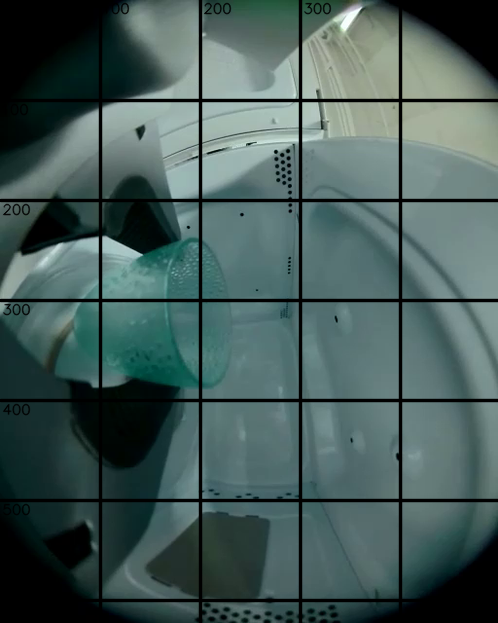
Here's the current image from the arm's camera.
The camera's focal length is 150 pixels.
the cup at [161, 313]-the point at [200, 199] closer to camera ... cup at [161, 313]
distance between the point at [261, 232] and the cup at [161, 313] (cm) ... 15.0
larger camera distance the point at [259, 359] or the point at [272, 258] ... point at [259, 359]
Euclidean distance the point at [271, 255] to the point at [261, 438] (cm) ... 26.1
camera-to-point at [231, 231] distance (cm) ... 16.0
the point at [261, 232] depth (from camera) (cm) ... 15.7
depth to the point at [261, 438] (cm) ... 17.8
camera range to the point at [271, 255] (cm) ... 18.2
